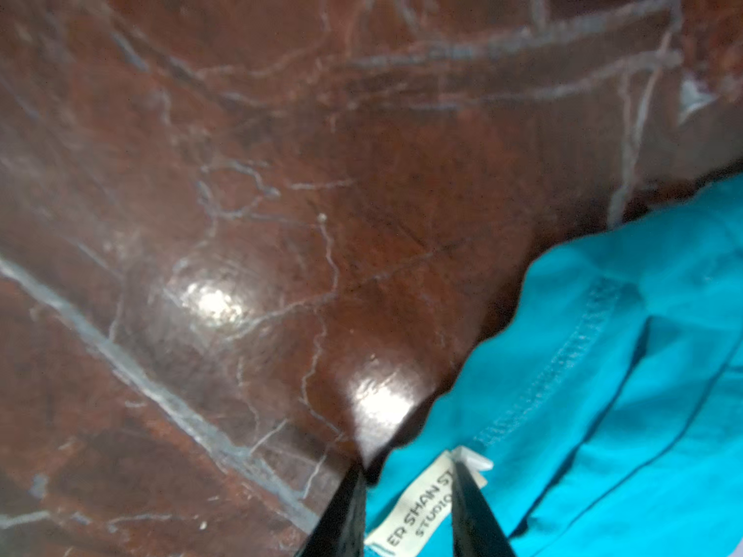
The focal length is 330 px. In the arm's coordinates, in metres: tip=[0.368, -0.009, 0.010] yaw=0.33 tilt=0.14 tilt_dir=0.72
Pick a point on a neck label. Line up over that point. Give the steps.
Neck label: pixel (415, 523)
Going straight down, the gripper lands at: (404, 486)
Error right in the picture ~ 0.003 m
Error up in the picture ~ -0.015 m
Picture right, in the arm's axes = (cos(yaw), sin(yaw)) = (cos(0.33), sin(0.33)) = (0.946, 0.324)
Picture up, in the arm's axes = (-sin(yaw), cos(yaw)) = (-0.324, 0.946)
Move = error right * picture right + error up * picture up = 0.003 * (0.946, 0.324) + (-0.015) * (-0.324, 0.946) = (0.008, -0.013) m
Goal = tip + move = (0.368, -0.009) + (0.008, -0.013) = (0.376, -0.022) m
Distance to move = sqrt(0.008**2 + (-0.013)**2) = 0.015 m
Lined up before moving (within 0.02 m)? 0.015 < 0.02, so yes
